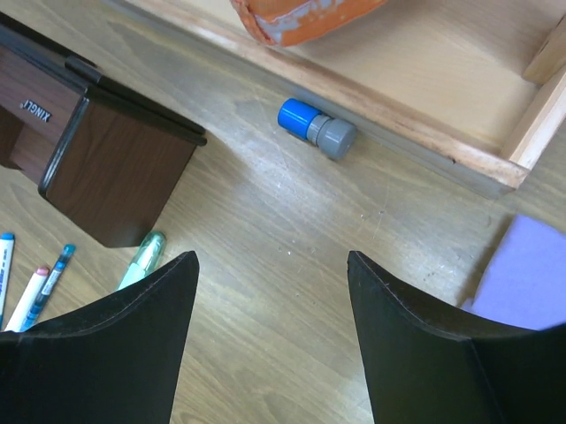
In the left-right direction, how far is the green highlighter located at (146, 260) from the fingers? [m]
0.130 m left

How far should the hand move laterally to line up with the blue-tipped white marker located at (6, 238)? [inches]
12.3 in left

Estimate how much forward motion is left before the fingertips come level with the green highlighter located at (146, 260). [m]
around 0.104 m

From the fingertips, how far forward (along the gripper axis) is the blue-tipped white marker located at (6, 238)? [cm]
around 15.3 cm

